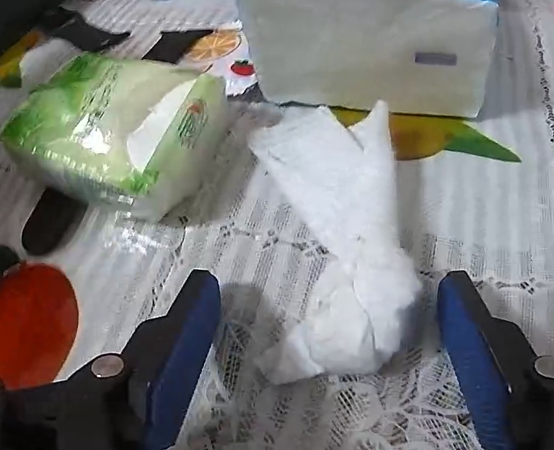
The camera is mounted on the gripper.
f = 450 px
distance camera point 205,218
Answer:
5.7 inches
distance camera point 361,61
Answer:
5.8 inches
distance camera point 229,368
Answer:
4.6 inches
